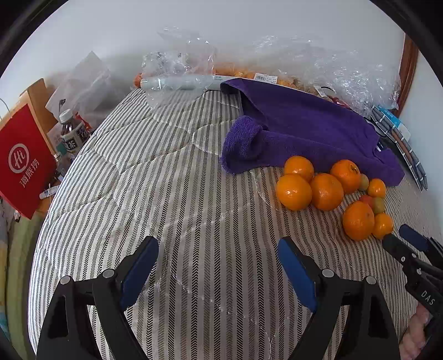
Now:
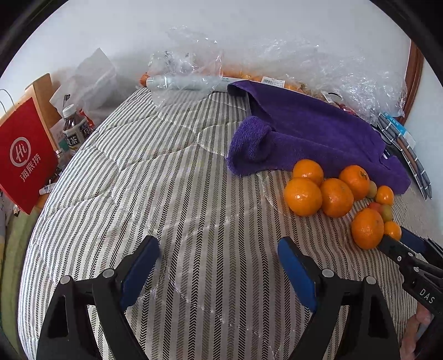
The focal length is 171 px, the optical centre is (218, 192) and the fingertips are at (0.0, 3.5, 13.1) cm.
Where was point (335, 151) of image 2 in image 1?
[328, 147]
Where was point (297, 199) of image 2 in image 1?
[287, 195]
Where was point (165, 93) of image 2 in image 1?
[159, 95]
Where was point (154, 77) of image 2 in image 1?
[148, 78]
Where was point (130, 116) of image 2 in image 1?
[127, 119]
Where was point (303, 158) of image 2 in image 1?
[294, 155]
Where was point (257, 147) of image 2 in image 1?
[248, 146]
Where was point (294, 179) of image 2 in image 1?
[285, 175]
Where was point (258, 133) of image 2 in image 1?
[250, 132]
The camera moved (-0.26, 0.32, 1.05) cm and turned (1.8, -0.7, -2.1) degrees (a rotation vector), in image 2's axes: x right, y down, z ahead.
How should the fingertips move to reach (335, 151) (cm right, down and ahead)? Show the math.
In image 1: (328, 147)
Lens distortion: too large to triangulate
Estimated depth ≈ 15.5 cm
Right of the camera ≈ 13.2 cm
Down from the camera ≈ -4.5 cm
From the fingertips = (right, down, depth) − fingertips = (13.2, -4.5, 15.5) − (0.0, 3.5, 13.1) = (13.2, -8.0, 2.4) cm
Is that point where the fingertips would close? no
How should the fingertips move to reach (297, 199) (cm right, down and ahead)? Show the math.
In image 1: (287, 195)
Lens distortion: small
Corrected for the turn = (287, 195) rotated by (-1.8, 0.7, 2.1) degrees = (289, 203)
Parallax in x = 289 − 297 = -8 px, too small to triangulate
Estimated depth ≈ 13.0 cm
Right of the camera ≈ 6.5 cm
Down from the camera ≈ 0.6 cm
From the fingertips = (right, down, depth) − fingertips = (6.5, 0.6, 13.0) − (0.0, 3.5, 13.1) = (6.5, -2.9, -0.1) cm
Is that point where the fingertips would close? no
